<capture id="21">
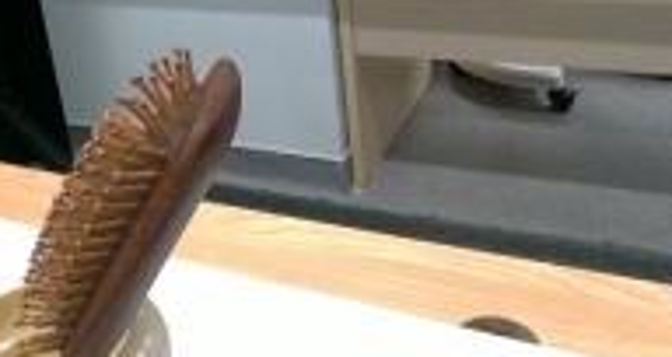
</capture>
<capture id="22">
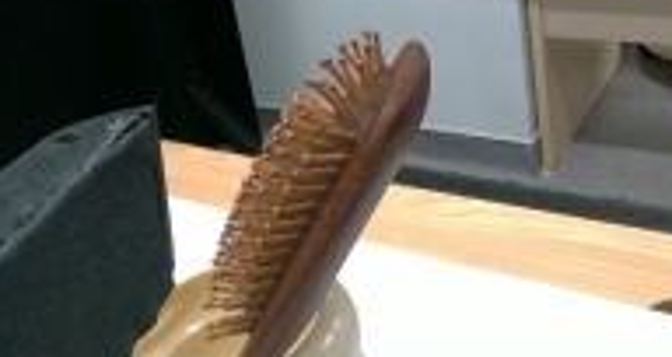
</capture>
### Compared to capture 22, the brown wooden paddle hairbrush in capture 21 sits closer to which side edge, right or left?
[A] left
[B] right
A

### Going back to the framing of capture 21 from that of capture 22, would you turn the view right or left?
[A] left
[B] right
B

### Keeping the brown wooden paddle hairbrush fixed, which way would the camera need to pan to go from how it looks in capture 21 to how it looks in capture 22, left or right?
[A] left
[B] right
A

